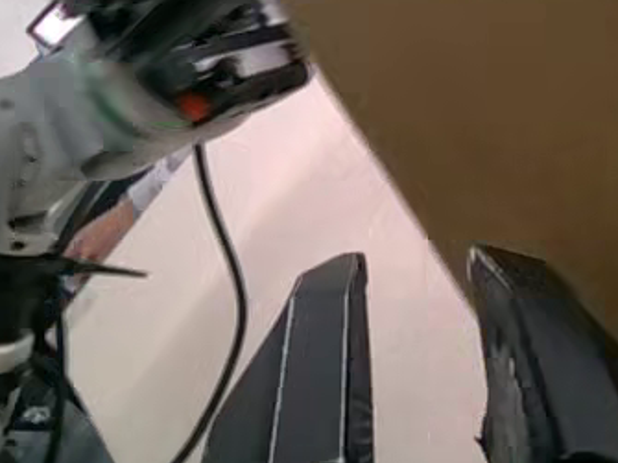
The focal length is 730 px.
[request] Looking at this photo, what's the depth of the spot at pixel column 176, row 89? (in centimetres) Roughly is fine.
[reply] 23
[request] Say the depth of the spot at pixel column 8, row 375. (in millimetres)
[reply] 301
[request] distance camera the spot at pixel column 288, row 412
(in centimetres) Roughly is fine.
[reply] 7
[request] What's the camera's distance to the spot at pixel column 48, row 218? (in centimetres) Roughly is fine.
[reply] 29
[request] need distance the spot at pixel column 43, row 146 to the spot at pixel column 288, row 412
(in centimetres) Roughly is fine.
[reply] 23
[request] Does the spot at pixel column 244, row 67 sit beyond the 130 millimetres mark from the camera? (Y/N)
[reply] Y.
